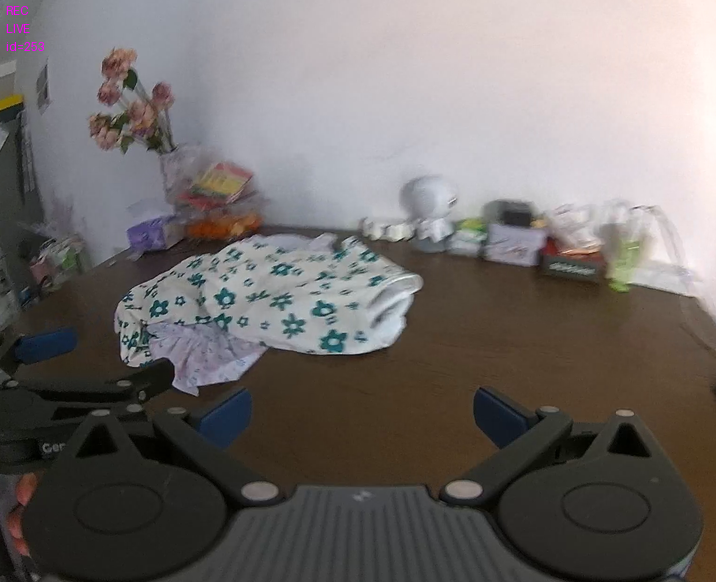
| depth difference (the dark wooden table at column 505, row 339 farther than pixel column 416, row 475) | 13.9 cm |
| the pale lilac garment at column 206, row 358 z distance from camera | 37.5 cm |
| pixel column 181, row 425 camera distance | 7.5 cm |
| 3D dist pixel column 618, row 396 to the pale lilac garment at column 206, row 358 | 46.4 cm |
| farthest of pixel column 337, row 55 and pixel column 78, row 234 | pixel column 78, row 234 |
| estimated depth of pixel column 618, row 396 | 27.7 cm |
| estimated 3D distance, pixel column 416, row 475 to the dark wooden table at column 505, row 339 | 21.0 cm |
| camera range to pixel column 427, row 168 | 64.3 cm |
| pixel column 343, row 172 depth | 73.2 cm |
